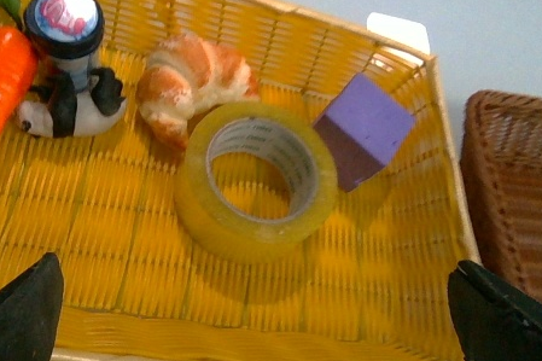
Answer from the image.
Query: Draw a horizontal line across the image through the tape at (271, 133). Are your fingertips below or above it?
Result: below
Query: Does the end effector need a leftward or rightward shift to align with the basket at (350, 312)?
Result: right
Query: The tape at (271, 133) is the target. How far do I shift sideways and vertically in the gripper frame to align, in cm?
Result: right 4 / down 8
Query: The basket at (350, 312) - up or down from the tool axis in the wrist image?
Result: down
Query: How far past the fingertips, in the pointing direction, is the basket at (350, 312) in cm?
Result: 17
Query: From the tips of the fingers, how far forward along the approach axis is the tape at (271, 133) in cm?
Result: 24
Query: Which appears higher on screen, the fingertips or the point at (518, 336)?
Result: the fingertips
